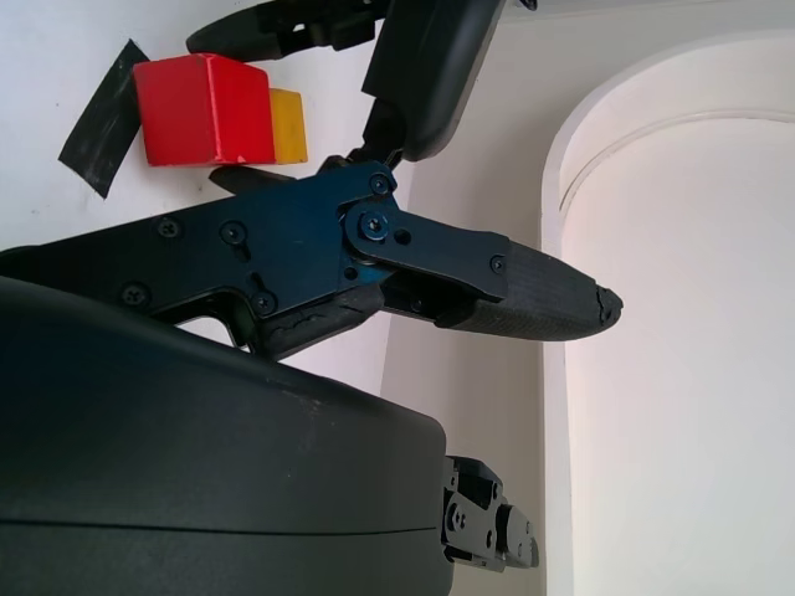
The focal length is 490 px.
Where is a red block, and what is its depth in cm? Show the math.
Location: (203, 102)
Opposite edges: (142, 117), (269, 105)
Size in pixels = sqrt((269 - 142)^2 + (117 - 105)^2) = 128 px
Physical size: about 6.8 cm
Depth = focal length * physical size / size in pixels = 490 * 6.8 / 128 = 26.0 cm
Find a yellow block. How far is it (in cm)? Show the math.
Location: (286, 102)
Opposite edges: (284, 89), (292, 163)
Size in pixels = sqrt((292 - 284)^2 + (163 - 89)^2) = 74 px
Physical size: about 4.5 cm
Depth = focal length * physical size / size in pixels = 490 * 4.5 / 74 = 29.8 cm
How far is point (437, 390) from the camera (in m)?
0.665
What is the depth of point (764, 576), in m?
0.509
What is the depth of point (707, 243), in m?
0.661
